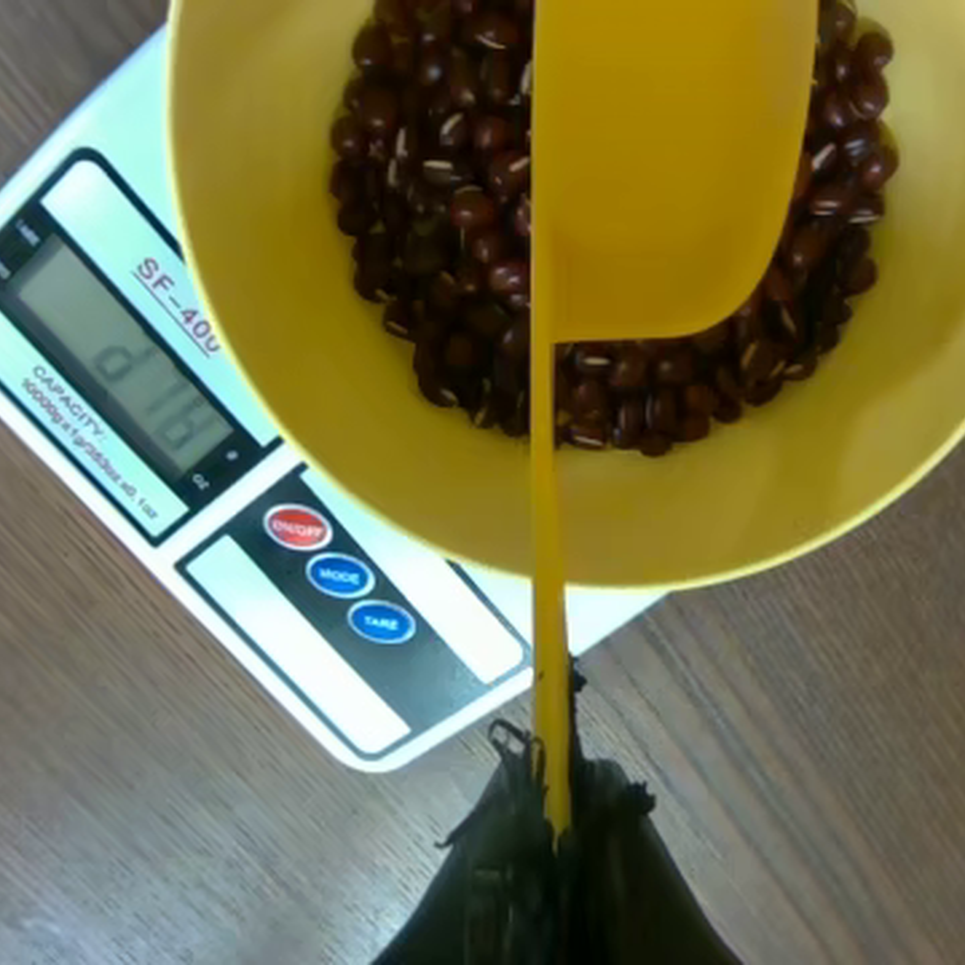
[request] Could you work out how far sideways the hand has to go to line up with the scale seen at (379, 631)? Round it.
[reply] 5 centimeters left.
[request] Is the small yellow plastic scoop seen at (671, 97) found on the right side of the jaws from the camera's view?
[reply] Yes.
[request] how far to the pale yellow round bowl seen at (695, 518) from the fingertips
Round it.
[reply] ~6 centimeters.
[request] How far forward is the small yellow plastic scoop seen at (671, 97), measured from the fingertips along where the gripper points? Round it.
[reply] ~8 centimeters.
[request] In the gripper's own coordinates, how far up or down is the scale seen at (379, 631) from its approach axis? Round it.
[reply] 4 centimeters down.
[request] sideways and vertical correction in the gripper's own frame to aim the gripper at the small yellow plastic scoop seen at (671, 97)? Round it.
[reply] 2 centimeters right, then 7 centimeters up.
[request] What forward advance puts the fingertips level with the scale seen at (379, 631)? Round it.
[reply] ~10 centimeters.
